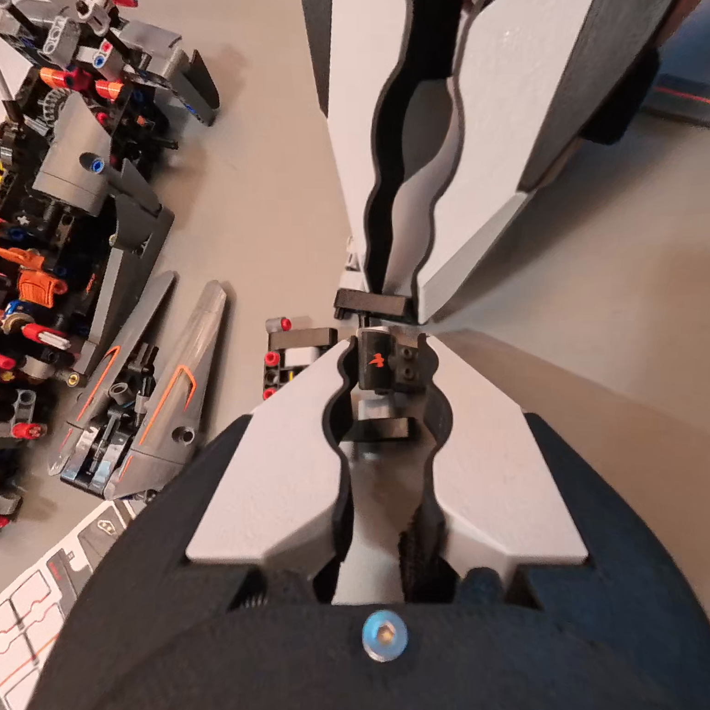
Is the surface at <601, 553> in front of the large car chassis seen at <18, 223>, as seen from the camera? Yes
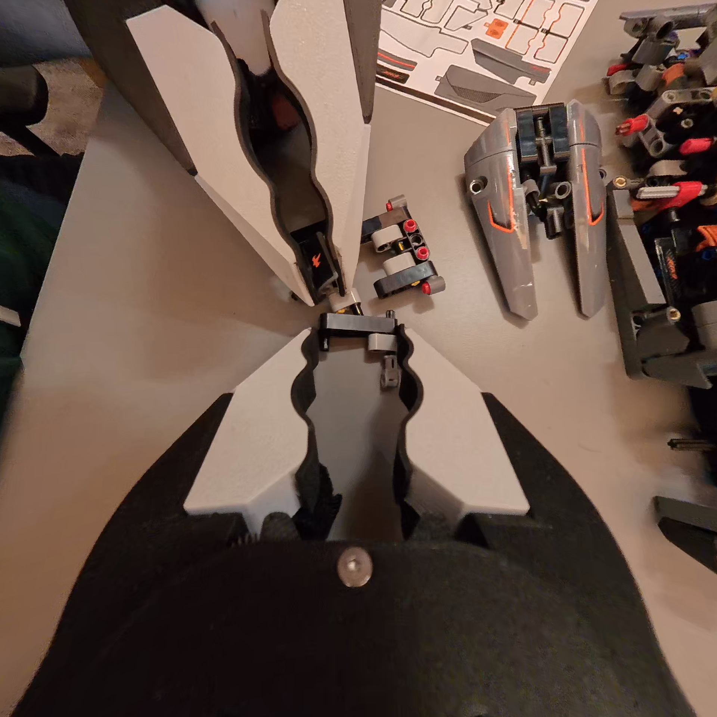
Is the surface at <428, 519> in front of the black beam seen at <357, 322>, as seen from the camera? Yes
